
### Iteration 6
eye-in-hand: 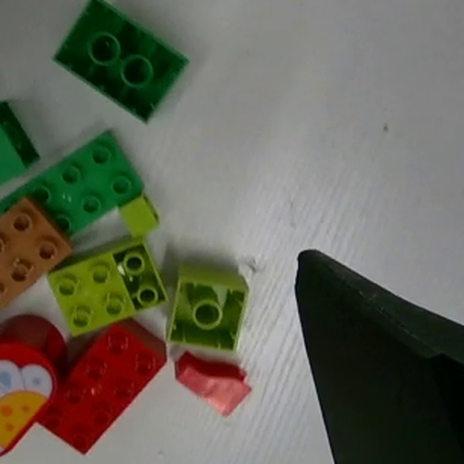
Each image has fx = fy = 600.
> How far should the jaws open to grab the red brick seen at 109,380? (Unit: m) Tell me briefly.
Roughly 0.034 meters.
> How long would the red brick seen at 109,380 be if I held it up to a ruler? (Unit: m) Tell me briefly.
0.065 meters, roughly.
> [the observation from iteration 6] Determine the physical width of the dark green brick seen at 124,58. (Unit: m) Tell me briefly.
The dark green brick seen at 124,58: about 0.031 meters.

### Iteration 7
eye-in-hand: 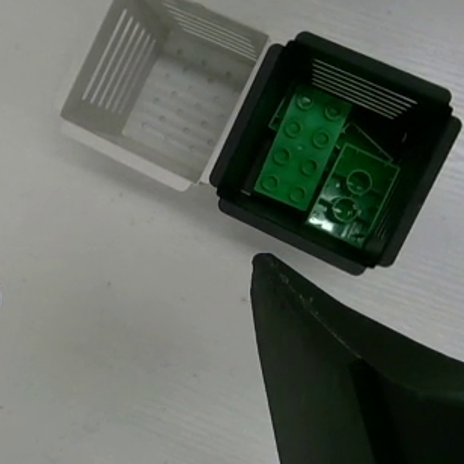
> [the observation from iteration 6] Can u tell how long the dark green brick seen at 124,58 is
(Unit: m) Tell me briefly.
Roughly 0.047 meters at its longest.
